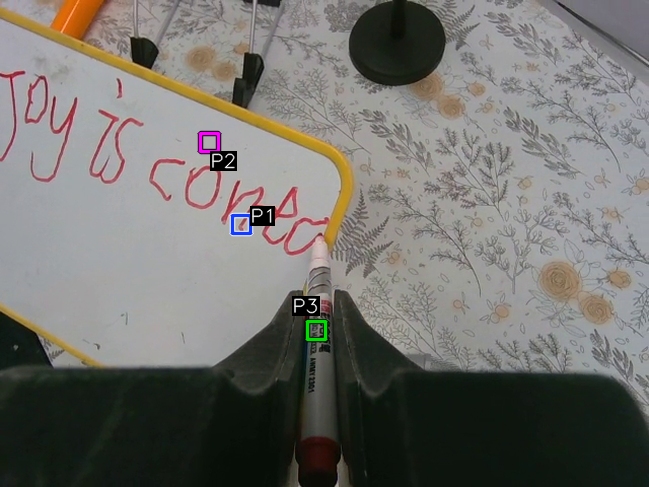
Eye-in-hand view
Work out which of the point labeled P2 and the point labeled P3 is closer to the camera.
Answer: The point labeled P3, I think.
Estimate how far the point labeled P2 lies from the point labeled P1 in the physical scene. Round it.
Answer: 5 cm
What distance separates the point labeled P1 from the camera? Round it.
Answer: It's roughly 23 cm from the lens.
